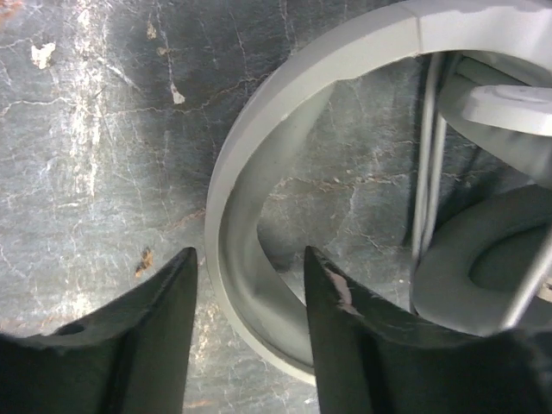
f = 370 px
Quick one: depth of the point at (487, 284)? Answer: 18.1 centimeters.
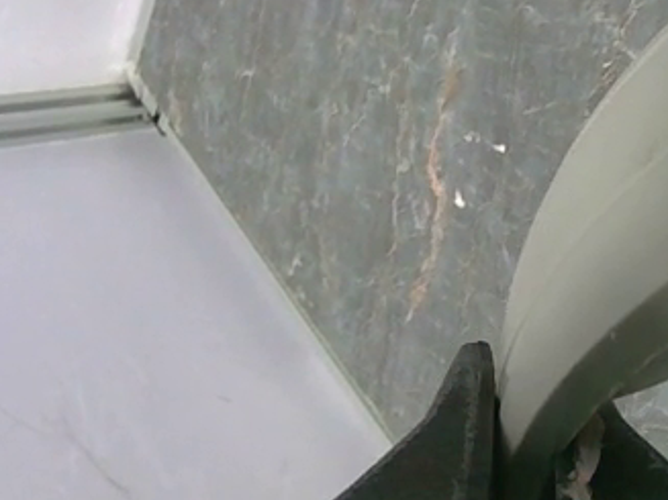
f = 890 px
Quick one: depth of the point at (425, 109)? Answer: 52.2 centimeters.
